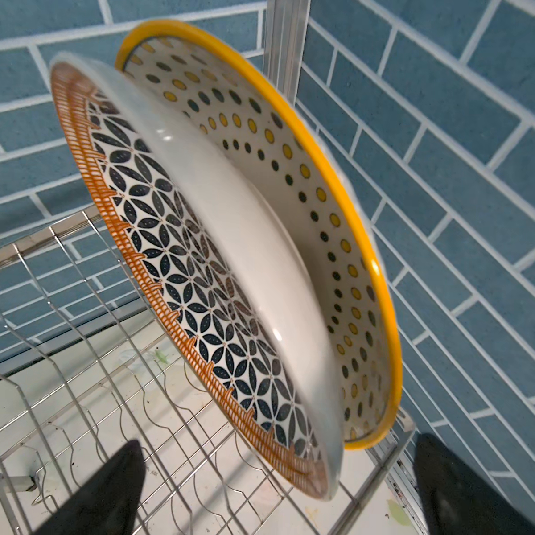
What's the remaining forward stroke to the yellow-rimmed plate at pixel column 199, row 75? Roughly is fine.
6 centimetres from the fingertips.
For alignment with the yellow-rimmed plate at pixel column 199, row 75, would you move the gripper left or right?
It's left for the yellow-rimmed plate at pixel column 199, row 75.
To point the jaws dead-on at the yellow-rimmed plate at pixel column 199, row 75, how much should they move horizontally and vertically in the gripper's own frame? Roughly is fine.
It's 3 centimetres left and 10 centimetres up in the gripper's frame.
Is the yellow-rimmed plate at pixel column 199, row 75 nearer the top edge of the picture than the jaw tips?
Yes.
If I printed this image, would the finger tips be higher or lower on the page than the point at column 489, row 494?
The finger tips are higher in the image.
